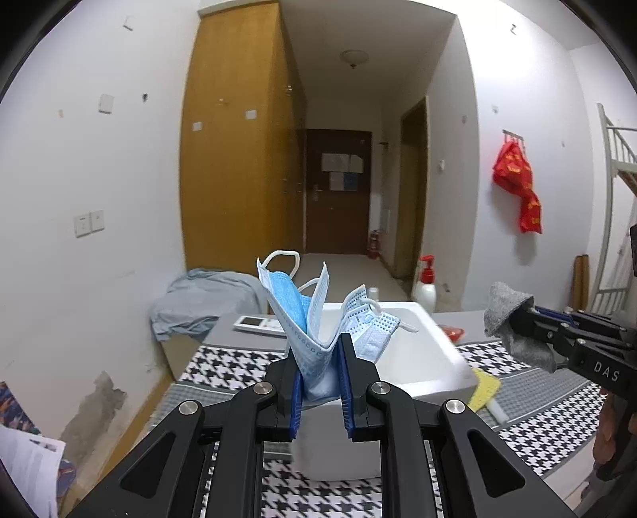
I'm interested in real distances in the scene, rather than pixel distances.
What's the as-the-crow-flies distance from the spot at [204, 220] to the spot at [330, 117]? That's roughly 10.0 feet.
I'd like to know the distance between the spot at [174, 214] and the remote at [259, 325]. Roughly 3.9 feet.
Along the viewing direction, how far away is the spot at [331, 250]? Depth: 13.2 feet.
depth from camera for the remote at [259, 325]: Roughly 1.8 feet from the viewpoint.
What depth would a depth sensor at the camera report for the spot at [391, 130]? That's 9.3 feet.
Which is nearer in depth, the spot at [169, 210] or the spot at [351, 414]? The spot at [351, 414] is nearer.
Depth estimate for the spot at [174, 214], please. Close to 4.3 feet.
